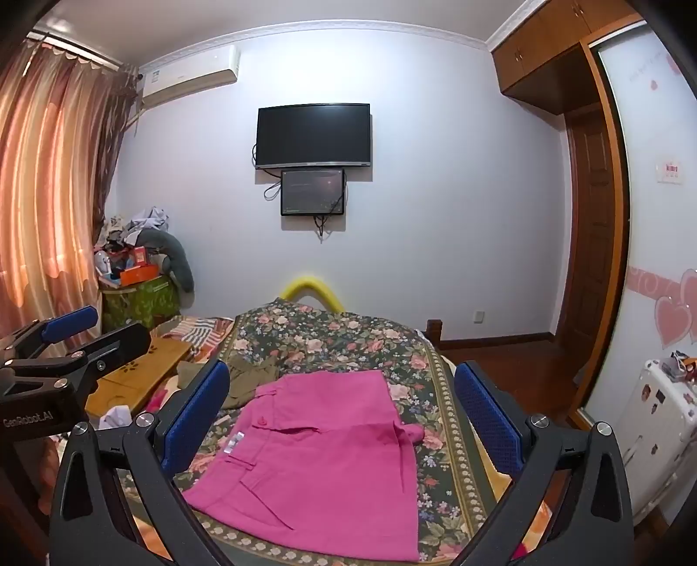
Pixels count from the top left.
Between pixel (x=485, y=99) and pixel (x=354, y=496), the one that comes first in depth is pixel (x=354, y=496).
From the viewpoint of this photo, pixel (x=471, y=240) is 1.71m away.
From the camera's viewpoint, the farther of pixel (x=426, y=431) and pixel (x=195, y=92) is pixel (x=195, y=92).
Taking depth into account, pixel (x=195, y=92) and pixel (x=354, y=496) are 2.42m apart.
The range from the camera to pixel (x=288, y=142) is 1.49m.
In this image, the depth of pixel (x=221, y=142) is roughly 1.55m.
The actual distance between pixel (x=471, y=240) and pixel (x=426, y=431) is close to 1.57m.
